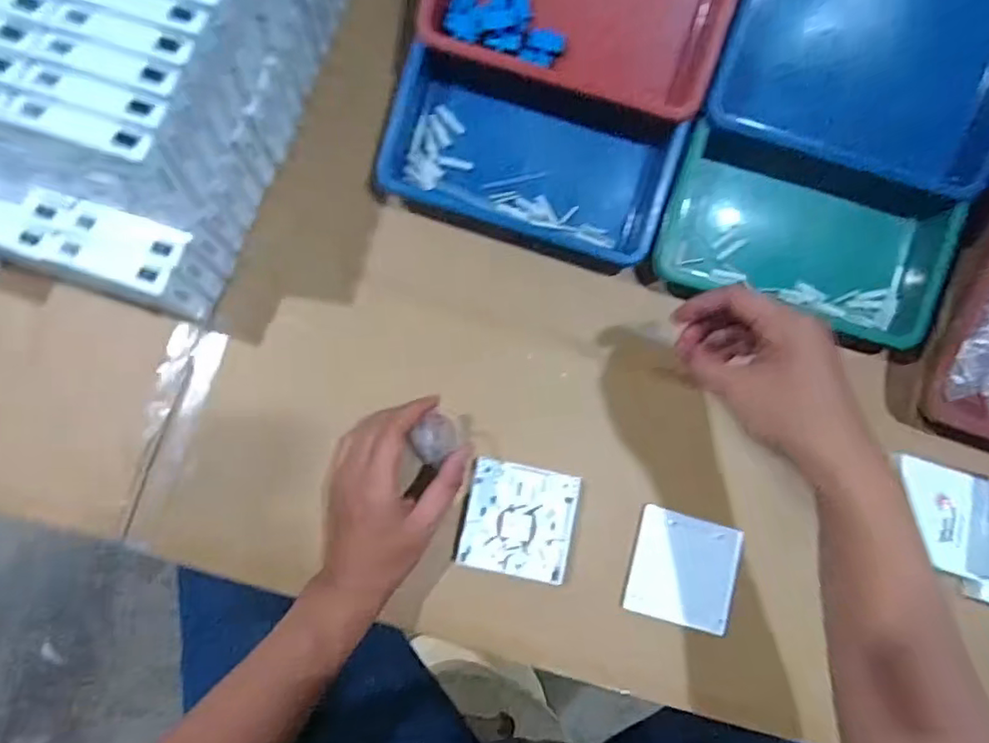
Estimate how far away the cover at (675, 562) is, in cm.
51.0
